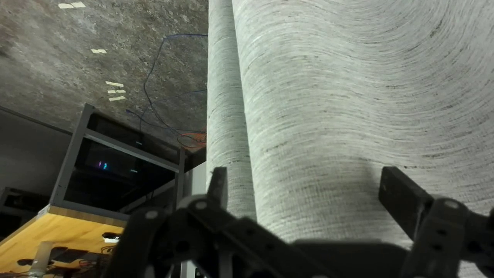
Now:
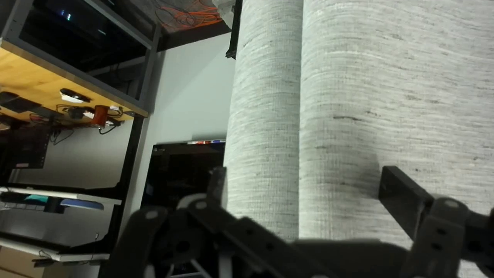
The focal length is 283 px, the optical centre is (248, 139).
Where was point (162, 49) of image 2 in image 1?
[189, 168]
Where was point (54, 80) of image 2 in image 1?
[96, 227]
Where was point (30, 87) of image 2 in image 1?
[76, 238]
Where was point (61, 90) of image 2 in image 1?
[103, 235]
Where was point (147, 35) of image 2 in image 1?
[173, 160]
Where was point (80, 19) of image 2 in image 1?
[115, 165]
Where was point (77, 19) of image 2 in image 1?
[112, 166]
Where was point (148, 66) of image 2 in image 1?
[178, 187]
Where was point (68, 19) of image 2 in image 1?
[104, 168]
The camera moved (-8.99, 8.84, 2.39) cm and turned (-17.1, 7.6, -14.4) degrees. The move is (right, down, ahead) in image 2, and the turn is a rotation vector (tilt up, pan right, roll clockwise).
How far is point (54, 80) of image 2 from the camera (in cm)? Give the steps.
In image 1: (96, 227)
Lens distortion: small
Without the rotation = (96, 227) rotated by (17.1, -7.6, 14.4) degrees = (41, 97)
Shift in y = 97 - 80 = 17 px
Pixels from centre = 97 - 139 = -42 px
Depth = (focal length * move down - pixels from centre * move ahead) / shift = (283 * 8.84 - (-42) * 2.39) / 17 = (2501.72 - (-100.38)) / 17 = 2602.1 / 17 = 153.1 cm
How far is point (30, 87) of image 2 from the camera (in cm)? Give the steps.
In image 1: (76, 238)
Lens distortion: small
Without the rotation = (76, 238) rotated by (17.1, -7.6, 14.4) degrees = (17, 103)
Shift in y = 103 - 87 = 16 px
Pixels from centre = 103 - 139 = -36 px
Depth = (focal length * move down - pixels from centre * move ahead) / shift = (283 * 8.84 - (-36) * 2.39) / 16 = (2501.72 - (-86.04)) / 16 = 2587.76 / 16 = 161.7 cm
